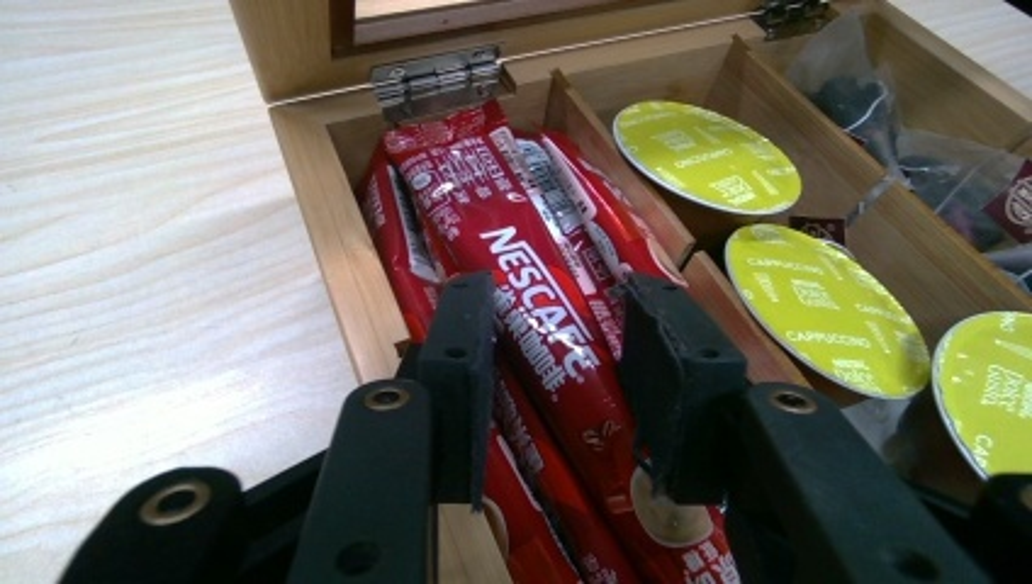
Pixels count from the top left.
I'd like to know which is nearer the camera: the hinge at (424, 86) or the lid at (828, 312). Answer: Pretty sure it's the lid.
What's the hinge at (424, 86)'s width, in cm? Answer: Just about 1.5 cm.
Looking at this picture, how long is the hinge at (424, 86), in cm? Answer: That's around 3.6 cm.
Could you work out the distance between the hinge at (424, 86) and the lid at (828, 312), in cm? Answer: Close to 11.6 cm.
